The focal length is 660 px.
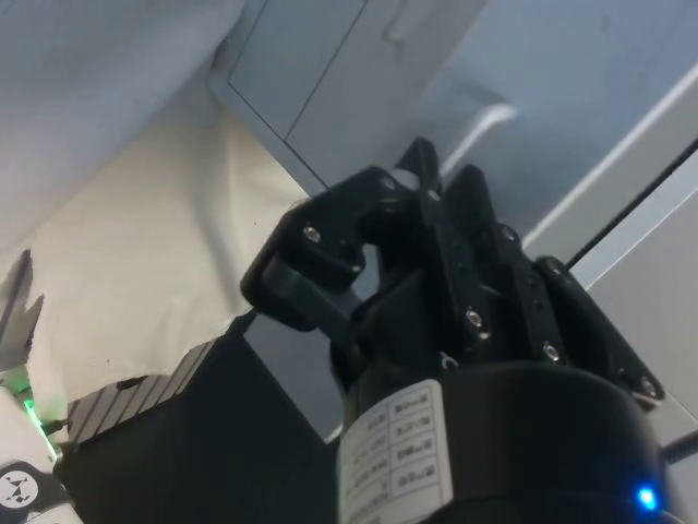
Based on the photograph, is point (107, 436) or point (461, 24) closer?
point (461, 24)

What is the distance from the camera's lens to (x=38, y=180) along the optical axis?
0.513 meters

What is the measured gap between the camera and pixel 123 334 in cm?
84.0

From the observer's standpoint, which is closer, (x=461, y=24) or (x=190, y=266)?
(x=461, y=24)

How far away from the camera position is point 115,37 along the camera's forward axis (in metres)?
0.467

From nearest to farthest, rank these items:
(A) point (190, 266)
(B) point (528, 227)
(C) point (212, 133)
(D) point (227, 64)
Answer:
1. (B) point (528, 227)
2. (D) point (227, 64)
3. (C) point (212, 133)
4. (A) point (190, 266)

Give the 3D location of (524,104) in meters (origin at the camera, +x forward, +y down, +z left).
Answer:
(0.421, -0.107, -0.109)

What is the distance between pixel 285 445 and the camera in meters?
1.169

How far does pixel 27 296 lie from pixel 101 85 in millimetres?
232

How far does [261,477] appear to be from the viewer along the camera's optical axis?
1138mm

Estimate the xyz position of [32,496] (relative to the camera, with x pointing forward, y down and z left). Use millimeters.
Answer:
(634, 211, 302)

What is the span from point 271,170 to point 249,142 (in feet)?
0.256

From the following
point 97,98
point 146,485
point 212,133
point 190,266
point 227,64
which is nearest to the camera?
point 97,98

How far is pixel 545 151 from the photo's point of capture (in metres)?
0.418

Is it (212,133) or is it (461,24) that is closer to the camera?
(461,24)

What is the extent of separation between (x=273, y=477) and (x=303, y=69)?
814 mm

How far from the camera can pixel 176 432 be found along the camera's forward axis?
114.7cm

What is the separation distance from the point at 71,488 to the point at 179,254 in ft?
1.567

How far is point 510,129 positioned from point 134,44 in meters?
0.274

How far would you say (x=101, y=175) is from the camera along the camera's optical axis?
22.57 inches

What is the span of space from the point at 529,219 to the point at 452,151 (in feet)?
0.229

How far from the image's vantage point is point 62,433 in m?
0.815

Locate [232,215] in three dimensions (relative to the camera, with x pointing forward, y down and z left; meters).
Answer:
(0.771, -0.068, 0.138)
